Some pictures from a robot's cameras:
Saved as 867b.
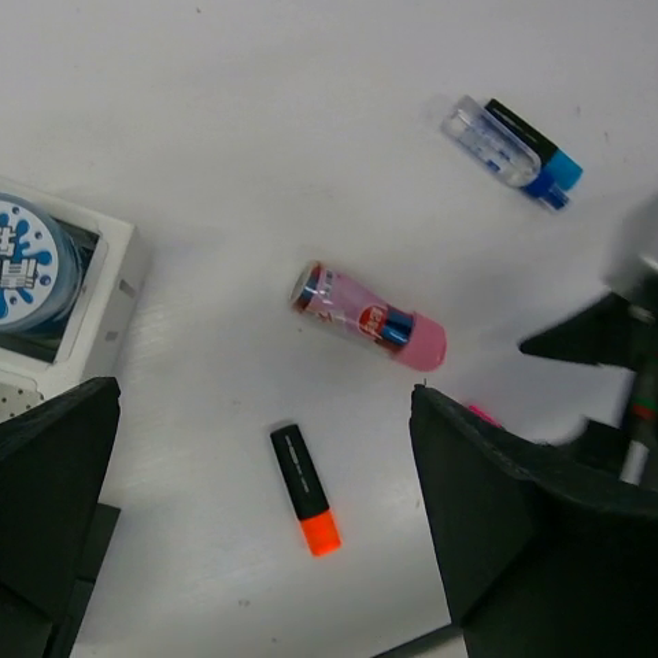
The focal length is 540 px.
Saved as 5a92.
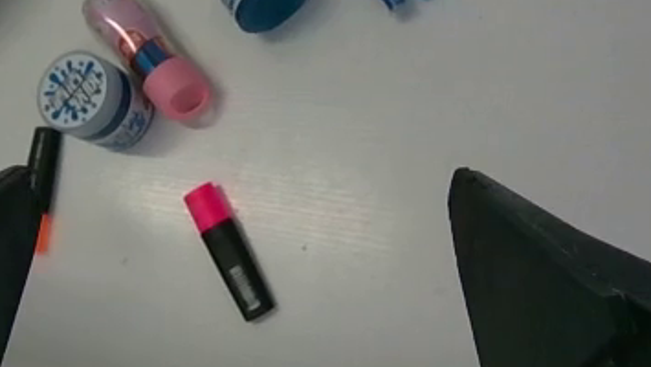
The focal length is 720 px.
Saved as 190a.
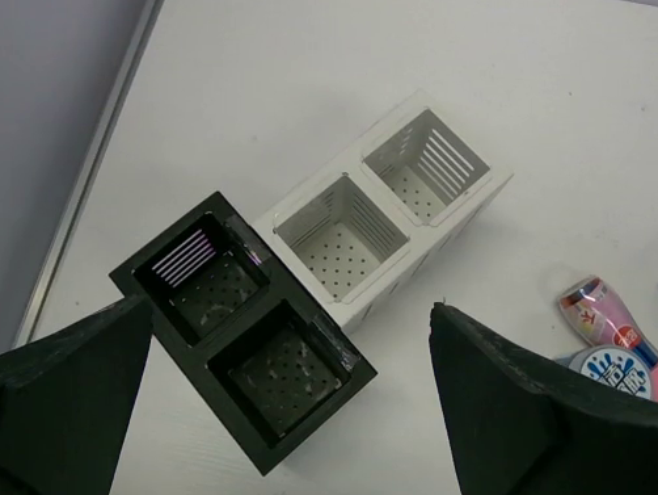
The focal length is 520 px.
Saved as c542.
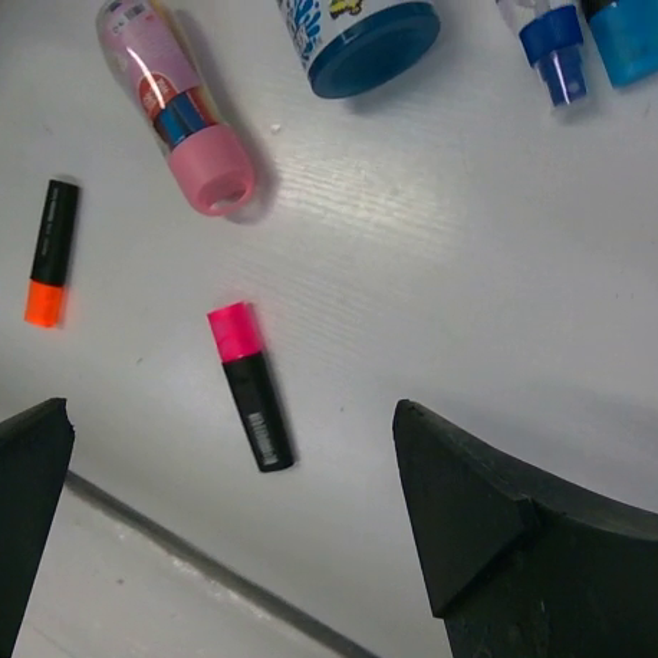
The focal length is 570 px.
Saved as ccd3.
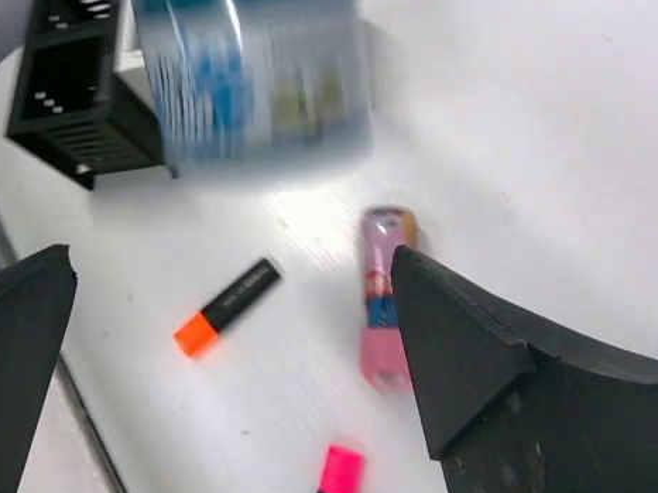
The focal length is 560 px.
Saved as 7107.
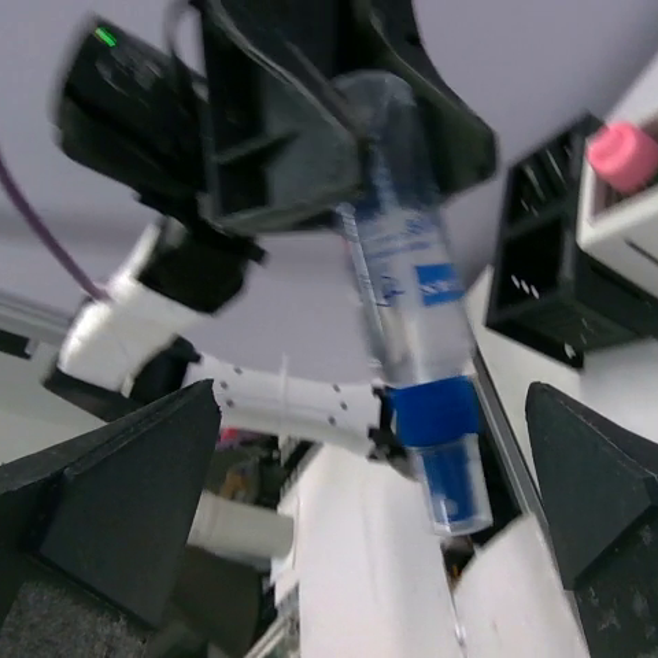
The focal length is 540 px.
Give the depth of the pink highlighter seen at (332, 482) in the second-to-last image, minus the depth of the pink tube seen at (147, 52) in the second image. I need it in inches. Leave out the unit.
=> -6.8
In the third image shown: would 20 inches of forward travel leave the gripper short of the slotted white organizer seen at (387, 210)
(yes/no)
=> No.
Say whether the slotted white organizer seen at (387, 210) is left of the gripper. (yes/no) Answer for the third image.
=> No.
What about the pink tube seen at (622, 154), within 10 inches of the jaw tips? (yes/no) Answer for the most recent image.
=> No.
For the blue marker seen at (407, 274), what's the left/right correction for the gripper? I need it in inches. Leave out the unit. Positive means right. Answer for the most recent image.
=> 0.4
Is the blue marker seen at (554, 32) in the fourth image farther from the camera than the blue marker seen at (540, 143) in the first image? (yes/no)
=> No.
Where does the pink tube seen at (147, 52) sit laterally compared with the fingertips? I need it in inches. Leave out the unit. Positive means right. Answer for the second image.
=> -3.6
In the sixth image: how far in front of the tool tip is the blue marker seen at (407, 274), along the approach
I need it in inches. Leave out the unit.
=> 0.8
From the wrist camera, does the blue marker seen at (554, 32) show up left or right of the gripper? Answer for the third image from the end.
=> right
